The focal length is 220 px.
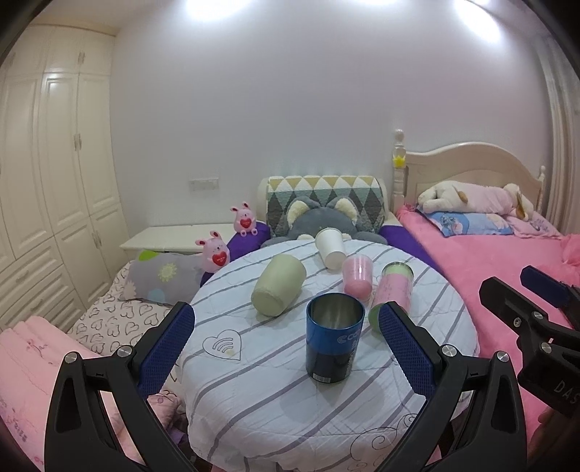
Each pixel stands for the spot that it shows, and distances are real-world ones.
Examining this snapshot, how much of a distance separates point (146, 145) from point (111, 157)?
46.0 centimetres

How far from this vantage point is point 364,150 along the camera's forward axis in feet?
3.93

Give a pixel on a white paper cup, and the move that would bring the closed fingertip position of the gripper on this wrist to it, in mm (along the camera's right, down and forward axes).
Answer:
[331,248], offset (101, -14, 357)

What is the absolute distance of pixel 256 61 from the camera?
1044 millimetres

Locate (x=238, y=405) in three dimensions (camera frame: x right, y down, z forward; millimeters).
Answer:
(-57, 202, 214)

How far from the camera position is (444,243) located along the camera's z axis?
2.734 ft

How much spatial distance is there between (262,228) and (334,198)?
406 millimetres

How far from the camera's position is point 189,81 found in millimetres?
1130

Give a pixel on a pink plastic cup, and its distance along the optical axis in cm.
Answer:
(358, 278), 37.5 cm

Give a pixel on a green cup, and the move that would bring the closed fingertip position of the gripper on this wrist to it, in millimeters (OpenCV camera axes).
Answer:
(279, 289), offset (-9, 48, 226)

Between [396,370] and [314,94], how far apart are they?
1334 mm

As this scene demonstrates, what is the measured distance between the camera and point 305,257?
552 mm

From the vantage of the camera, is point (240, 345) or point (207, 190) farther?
point (207, 190)

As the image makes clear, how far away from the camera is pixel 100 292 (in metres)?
1.35

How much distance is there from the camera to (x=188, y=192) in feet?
4.83

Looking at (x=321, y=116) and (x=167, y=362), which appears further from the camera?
(x=321, y=116)

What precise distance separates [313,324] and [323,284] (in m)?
0.24

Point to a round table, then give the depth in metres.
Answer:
(254, 399), 0.221 metres

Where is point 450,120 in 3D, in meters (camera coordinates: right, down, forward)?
(1.079, -0.772, 1.004)

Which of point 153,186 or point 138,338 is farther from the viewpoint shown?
point 153,186

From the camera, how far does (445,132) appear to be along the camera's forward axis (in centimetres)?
104.8
